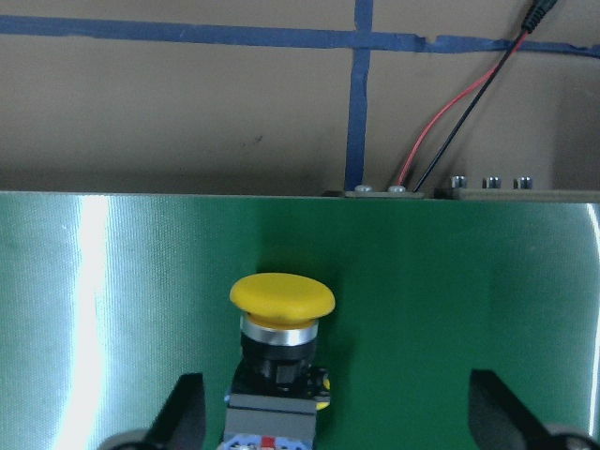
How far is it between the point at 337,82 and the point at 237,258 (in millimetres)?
123

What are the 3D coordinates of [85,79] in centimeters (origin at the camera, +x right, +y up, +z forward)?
(-12.2, 8.2, 24.5)

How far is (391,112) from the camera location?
0.817 ft

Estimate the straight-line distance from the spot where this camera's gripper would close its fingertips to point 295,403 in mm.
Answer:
17

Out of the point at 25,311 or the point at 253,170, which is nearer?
the point at 25,311

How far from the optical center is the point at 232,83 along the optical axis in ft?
0.808

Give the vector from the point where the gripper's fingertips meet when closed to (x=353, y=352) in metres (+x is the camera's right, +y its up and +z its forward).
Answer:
(0.011, 0.003, 0.029)

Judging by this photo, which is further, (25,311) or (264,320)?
(25,311)

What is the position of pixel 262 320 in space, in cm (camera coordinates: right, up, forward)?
(-1.5, -3.6, 16.6)

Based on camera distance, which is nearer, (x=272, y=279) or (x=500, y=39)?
(x=272, y=279)

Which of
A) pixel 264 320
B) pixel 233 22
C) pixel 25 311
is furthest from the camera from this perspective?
pixel 233 22

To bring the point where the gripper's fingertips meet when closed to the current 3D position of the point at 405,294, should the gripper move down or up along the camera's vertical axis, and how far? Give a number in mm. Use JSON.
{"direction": "up", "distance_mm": 28}

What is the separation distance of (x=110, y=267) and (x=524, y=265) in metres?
0.177

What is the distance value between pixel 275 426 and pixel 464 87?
0.204 meters

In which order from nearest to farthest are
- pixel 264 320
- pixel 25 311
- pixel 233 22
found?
pixel 264 320 → pixel 25 311 → pixel 233 22

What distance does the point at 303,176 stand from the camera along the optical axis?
25.1 centimetres

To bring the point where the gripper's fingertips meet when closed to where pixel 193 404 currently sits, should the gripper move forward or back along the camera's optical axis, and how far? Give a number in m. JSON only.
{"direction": "back", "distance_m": 0.028}

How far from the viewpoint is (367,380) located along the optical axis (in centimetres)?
19.0

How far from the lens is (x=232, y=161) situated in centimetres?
24.9

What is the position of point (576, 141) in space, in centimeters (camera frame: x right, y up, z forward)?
(15.9, 4.9, 25.2)

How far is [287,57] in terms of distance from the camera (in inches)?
9.67

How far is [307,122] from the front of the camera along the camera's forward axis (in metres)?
0.249

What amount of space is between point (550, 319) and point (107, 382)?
0.194 metres

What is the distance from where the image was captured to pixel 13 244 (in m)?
0.184

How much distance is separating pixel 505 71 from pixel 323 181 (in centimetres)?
12.1

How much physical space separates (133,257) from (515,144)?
0.214 meters

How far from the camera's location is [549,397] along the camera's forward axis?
19.2cm
